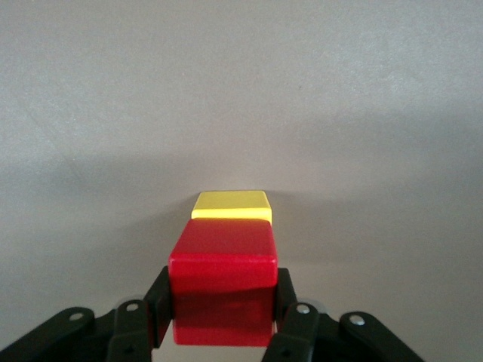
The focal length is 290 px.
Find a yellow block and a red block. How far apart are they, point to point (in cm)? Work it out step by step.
Yellow block: pixel (250, 204), depth: about 19.3 cm
Red block: pixel (222, 267), depth: about 13.3 cm
Gap in the image plane: about 2.9 cm
Depth gap = 19.3 - 13.3 = 6.0 cm
Distance = sqrt(gap in the image plane^2 + depth gap^2) = sqrt(2.9^2 + 6.0^2) = 6.7 cm
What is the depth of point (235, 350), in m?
0.26
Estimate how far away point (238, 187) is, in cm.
22.9
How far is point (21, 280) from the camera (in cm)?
24.4
